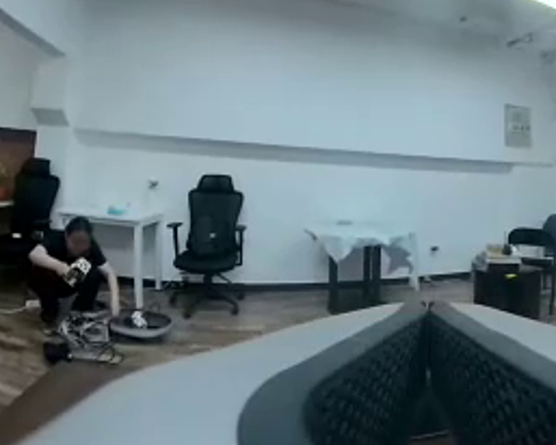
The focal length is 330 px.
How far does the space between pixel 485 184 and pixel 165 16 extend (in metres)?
4.375

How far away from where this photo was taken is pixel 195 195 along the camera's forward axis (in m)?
3.569

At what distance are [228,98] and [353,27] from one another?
164.8 cm

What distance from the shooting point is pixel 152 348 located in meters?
2.550

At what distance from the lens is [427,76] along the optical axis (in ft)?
11.044

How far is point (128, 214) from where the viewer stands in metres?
3.330

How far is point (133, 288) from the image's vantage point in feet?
12.216

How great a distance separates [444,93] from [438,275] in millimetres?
2305

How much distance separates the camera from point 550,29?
2.461 metres

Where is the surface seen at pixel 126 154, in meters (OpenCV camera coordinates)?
(-1.654, -0.656, 3.688)

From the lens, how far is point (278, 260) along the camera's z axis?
3.786 metres

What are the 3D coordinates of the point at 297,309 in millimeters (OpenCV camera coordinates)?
(158, 828, 3263)

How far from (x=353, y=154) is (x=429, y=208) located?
3.742 ft

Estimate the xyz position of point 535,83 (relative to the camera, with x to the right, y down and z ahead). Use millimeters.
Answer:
(3459, -1866, 3264)

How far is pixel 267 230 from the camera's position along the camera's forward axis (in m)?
3.741

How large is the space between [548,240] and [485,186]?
4.629 ft

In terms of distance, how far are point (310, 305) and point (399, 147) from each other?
1969 millimetres

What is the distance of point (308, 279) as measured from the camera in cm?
380.8
